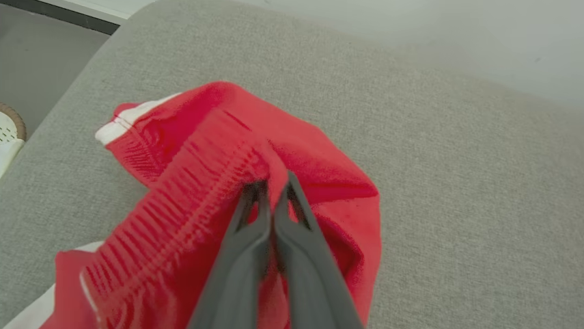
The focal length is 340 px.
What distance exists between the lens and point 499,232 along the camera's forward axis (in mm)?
238

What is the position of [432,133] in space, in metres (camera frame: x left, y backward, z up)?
(-0.111, -0.273, 0.025)

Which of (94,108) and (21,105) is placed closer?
(94,108)

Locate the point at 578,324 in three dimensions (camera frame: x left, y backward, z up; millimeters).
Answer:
(-174, -219, -97)

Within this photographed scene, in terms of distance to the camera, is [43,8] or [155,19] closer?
[155,19]

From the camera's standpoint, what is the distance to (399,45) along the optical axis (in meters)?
0.59

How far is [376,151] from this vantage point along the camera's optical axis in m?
0.25

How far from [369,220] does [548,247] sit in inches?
6.44

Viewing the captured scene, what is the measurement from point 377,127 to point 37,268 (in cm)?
23.3

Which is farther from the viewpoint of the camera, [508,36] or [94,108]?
[508,36]

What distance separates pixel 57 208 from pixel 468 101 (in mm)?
330

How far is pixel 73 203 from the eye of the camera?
18.8cm

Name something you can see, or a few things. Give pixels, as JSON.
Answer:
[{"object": "red fabric", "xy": [182, 166]}]

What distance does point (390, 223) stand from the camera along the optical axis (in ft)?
0.72

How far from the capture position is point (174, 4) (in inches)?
12.26

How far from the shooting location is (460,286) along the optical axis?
0.691 ft

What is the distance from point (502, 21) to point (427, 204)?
0.45 metres

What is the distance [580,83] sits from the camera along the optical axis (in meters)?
0.60
